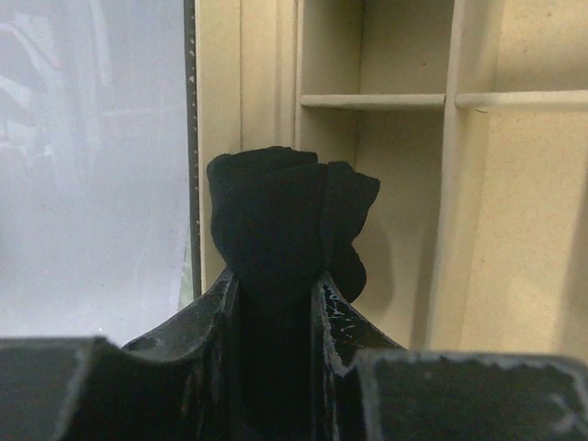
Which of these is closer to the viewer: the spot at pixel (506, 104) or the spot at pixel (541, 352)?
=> spot at pixel (506, 104)
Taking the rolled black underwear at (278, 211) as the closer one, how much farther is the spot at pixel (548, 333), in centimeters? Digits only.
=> 2.9
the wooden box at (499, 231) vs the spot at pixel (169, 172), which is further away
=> spot at pixel (169, 172)
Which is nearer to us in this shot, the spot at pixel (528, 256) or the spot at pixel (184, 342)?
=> spot at pixel (184, 342)
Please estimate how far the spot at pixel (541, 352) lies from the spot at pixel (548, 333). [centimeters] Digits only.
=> 1.3
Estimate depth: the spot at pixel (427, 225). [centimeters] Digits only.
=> 17.2
